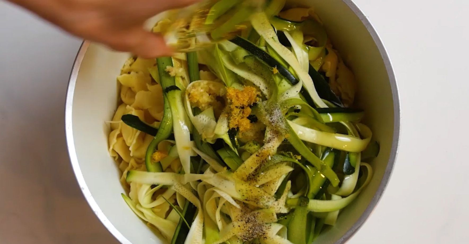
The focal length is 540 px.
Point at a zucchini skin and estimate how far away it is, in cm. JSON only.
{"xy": [271, 63], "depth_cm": 42.1}
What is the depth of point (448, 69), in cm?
46.6
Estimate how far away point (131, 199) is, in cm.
43.4
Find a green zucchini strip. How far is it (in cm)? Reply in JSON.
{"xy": [176, 112], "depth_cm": 42.4}
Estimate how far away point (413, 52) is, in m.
0.467
